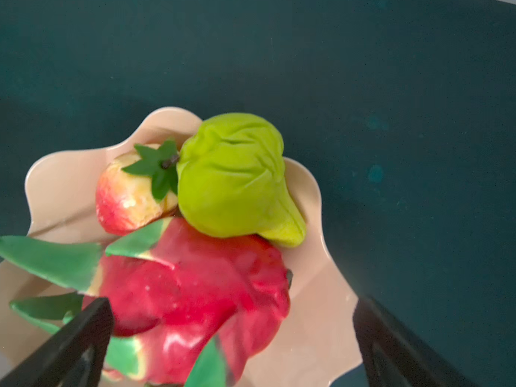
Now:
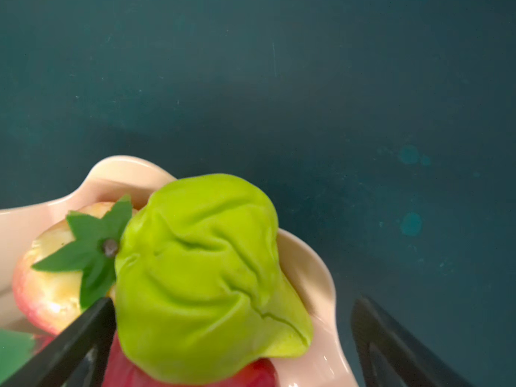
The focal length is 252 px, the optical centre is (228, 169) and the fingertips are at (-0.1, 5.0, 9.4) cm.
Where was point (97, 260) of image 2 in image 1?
[159, 171]
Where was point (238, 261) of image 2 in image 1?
[264, 151]
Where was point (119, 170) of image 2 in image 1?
[167, 118]
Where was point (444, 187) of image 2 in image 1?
[399, 146]
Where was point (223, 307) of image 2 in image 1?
[256, 172]
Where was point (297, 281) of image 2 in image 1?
[295, 196]
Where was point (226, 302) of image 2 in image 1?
[258, 170]
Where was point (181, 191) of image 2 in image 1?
[222, 117]
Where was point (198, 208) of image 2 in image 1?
[236, 124]
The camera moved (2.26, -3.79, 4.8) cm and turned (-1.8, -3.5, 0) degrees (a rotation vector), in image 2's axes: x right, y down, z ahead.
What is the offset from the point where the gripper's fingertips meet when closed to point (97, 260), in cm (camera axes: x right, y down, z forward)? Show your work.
Same point in image 1: (159, 171)
Lens distortion: small
With the camera's turn undone = (159, 171) rotated by (1.8, 3.5, 0) degrees = (175, 163)
Shift in y = 163 − 260 = -97 px
Pixels from centre = 163 − 169 = -6 px
Depth = (focal length × move down − pixels from centre × move ahead) / shift = (252 × (-3.79) − (-6) × 4.8) / (-97) = (-955.08 − (-28.8)) / (-97) = -926.28 / (-97) = 9.5 cm
Right of the camera ≈ -5.0 cm
Down from the camera ≈ 3.2 cm
From the fingertips = (right, down, depth) − fingertips = (-5.0, 3.2, 9.5) − (-0.1, 5.0, 9.4) = (-4.9, -1.8, 0.1) cm
If I closed now, would that point be between the fingertips? maybe
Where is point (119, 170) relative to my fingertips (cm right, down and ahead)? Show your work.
Same point in image 1: (167, 118)
Lens distortion: small
With the camera's turn undone = (167, 118) rotated by (1.8, 3.5, 0) degrees = (183, 110)
Shift in x = 183 − 119 = 64 px
Pixels from centre = 183 − 228 = -45 px
Depth = (focal length × move right − pixels from centre × move ahead) / shift = (252 × 2.26 − (-45) × 4.8) / 64 = (569.52 − (-216)) / 64 = 785.52 / 64 = 12.3 cm
Right of the camera = (x − centre x) × depth / focal length = (119 − 228) × 12.3 / 252 = -5.3 cm
Down from the camera = (y − centre y) × depth / focal length = (170 − 169) × 12.3 / 252 = 0.0 cm
From the fingertips = (right, down, depth) − fingertips = (-5.3, 0.0, 12.3) − (-0.1, 5.0, 9.4) = (-5.2, -5.0, 2.9) cm
If I closed now, would that point be between the fingertips? no
